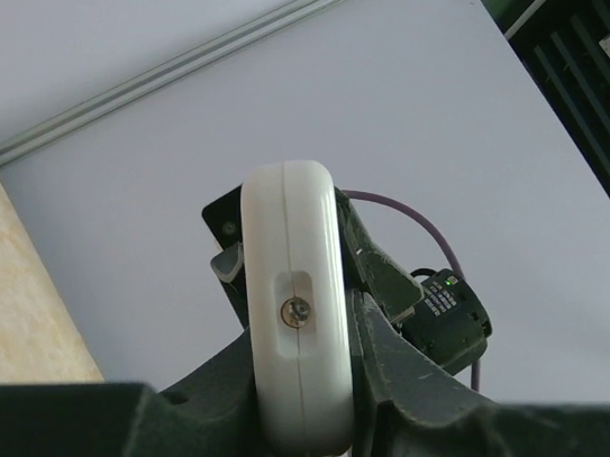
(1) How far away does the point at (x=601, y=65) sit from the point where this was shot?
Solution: 211.1 centimeters
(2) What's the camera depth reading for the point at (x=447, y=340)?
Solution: 31.3 centimeters
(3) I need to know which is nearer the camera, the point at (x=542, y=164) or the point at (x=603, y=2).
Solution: The point at (x=542, y=164)
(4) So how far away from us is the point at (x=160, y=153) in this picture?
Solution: 87.3 centimeters
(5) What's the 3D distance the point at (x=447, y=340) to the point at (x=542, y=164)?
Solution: 72.3 centimeters
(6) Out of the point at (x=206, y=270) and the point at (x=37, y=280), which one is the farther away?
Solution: The point at (x=206, y=270)
